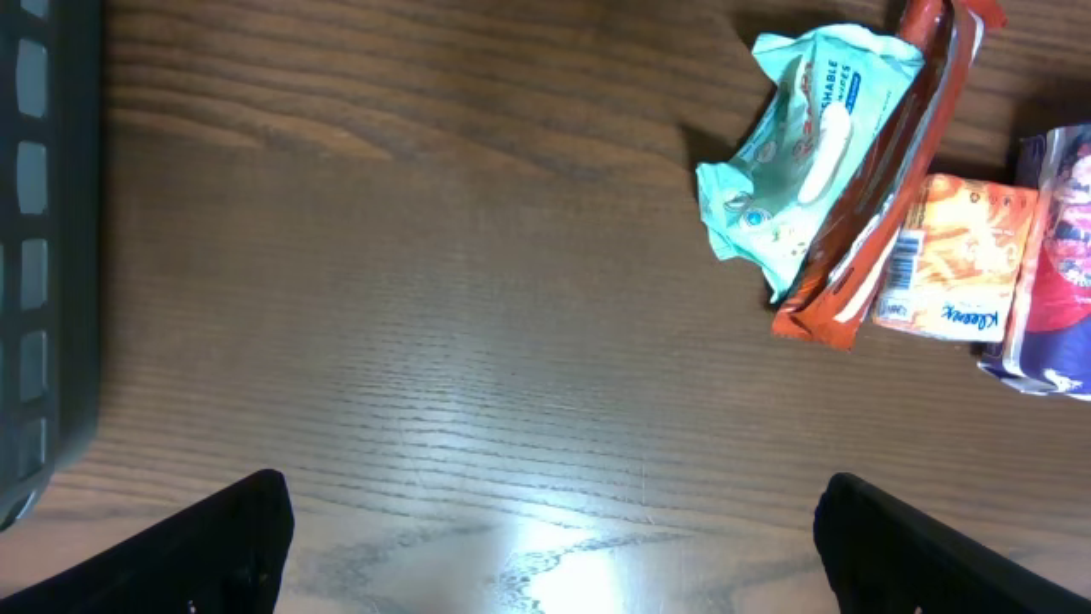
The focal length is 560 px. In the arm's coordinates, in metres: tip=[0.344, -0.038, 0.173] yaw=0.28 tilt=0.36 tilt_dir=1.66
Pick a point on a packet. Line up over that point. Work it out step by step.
Packet: at (957, 256)
Spot straight below the gripper: (521, 339)
Offset right in the image ≈ 0.198 m
Offset up in the image ≈ 0.044 m
Image right, in the arm's axes = (cos(yaw), sin(yaw)) = (cos(0.28), sin(0.28)) = (0.961, 0.276)
Image up, in the arm's axes = (-sin(yaw), cos(yaw)) = (-0.276, 0.961)
Move = offset right × image right + offset up × image up = 0.198 × (0.961, 0.276) + 0.044 × (-0.276, 0.961) = (0.178, 0.097) m
Target = tip + move = (0.344, -0.038) + (0.178, 0.097) = (0.522, 0.059) m
Length of the move = √(0.178² + 0.097²) = 0.203 m
Lined up to begin with (within 0.02 m)? 0.203 ≥ 0.02, so no
